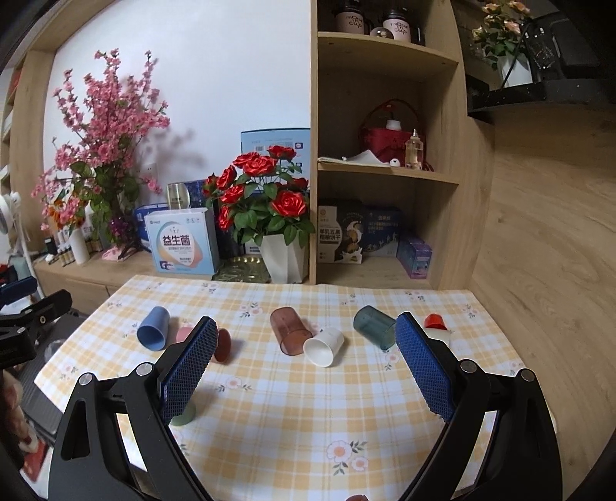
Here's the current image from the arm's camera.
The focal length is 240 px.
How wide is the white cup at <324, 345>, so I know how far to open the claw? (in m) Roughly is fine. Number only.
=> 0.06
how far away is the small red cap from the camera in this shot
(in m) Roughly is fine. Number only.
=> 0.48
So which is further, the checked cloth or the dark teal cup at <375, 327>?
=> dark teal cup
